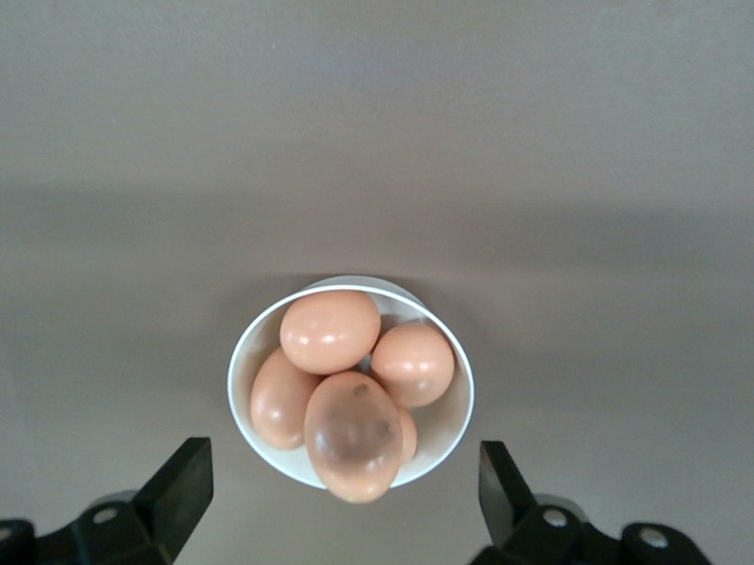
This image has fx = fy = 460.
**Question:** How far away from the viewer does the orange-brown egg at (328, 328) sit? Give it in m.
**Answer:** around 0.205 meters

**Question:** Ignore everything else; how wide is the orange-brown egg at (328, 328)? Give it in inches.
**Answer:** around 1.8 inches

